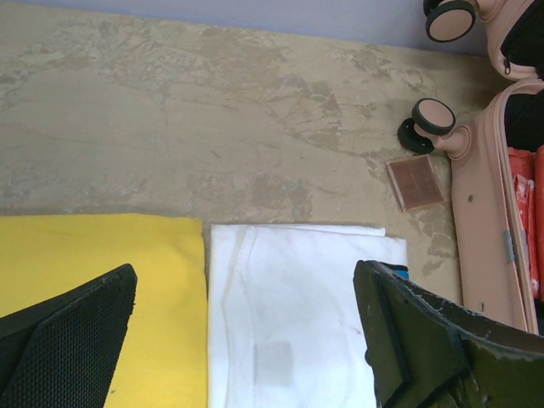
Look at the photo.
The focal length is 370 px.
The z-distance from the camera to the yellow cloth at (32, 264) is 328 mm.
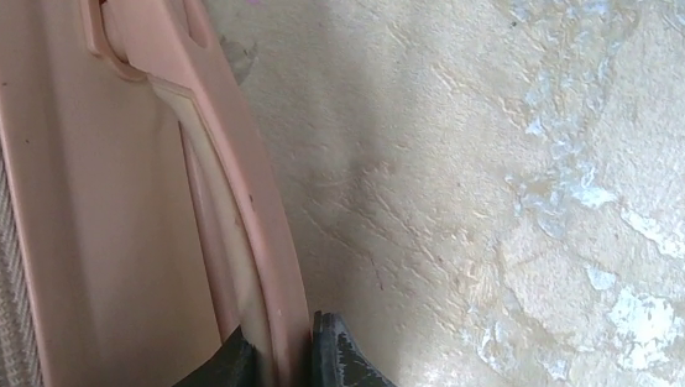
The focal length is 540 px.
The z-distance from the camera to pixel (560, 268) is 171 mm.
